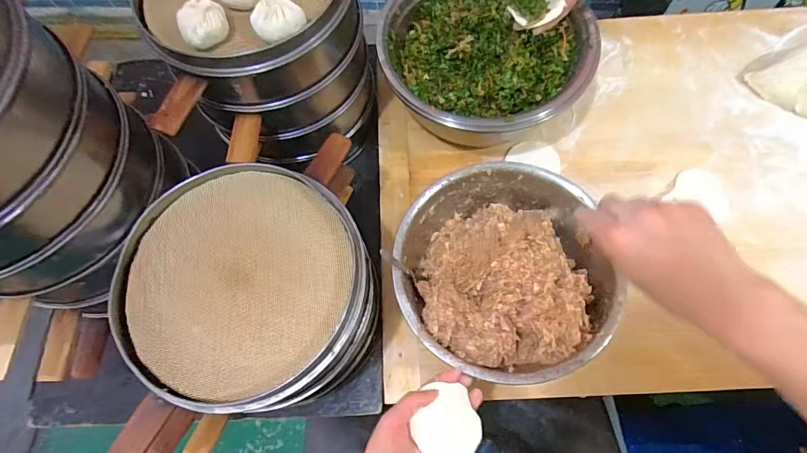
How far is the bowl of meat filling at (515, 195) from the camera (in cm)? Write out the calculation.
Edge pixels: (392, 285), (625, 285)
Real span ~ 29.3 cm
Span in pixels = 625 - 392 = 233 px
Focal length ~ 420 px
Distance = focal length * real span / span in pixels = 420 * 29.3 / 233 = 52.8 cm
